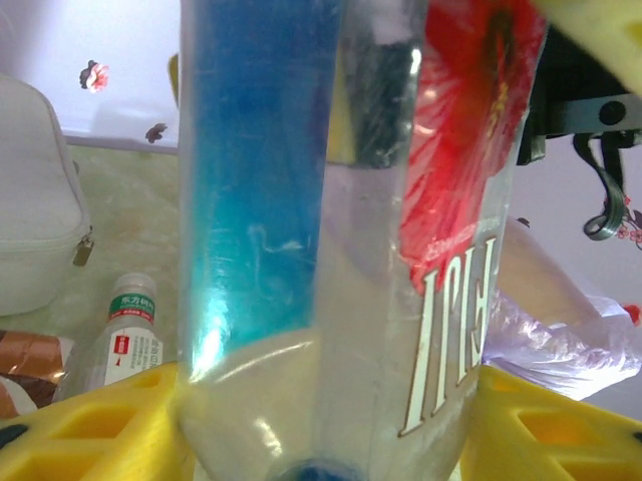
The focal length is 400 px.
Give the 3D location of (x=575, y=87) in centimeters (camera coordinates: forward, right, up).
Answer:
(11.1, 7.3, 4.4)

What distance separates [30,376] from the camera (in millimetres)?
264

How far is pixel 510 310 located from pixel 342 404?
15.4cm

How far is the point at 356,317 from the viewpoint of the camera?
6.1 cm

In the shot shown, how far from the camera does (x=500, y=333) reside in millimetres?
189

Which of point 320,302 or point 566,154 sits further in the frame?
point 566,154

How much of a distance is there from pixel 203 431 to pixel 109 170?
0.587 meters

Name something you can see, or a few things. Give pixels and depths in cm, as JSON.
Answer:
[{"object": "green-and-red labelled bottle", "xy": [122, 336], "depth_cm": 32.5}]

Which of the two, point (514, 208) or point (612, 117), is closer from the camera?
point (612, 117)

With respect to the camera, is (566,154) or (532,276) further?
(566,154)

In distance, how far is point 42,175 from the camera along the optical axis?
358 millimetres

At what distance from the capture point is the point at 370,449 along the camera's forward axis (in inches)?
2.47

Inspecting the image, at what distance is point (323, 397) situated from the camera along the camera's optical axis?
0.207ft

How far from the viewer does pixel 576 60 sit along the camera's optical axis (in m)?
0.109

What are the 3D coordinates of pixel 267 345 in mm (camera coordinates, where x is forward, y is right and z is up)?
(65, -9, -17)

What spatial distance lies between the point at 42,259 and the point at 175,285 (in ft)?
0.585

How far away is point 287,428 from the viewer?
0.210ft

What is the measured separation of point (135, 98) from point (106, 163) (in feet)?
0.372
